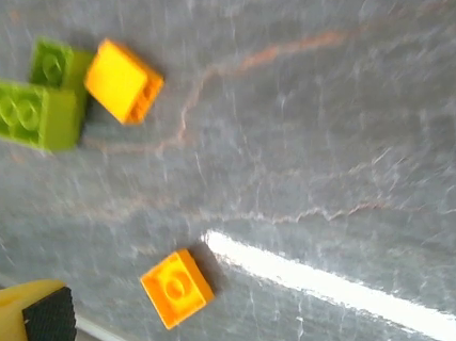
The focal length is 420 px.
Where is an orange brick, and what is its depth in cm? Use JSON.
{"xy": [124, 80], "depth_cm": 23.4}
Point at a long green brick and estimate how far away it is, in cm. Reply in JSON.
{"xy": [22, 112], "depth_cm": 22.9}
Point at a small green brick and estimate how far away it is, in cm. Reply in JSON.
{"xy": [54, 62], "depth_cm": 24.9}
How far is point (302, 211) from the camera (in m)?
0.209
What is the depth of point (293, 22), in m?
0.210
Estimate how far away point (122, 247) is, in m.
0.256
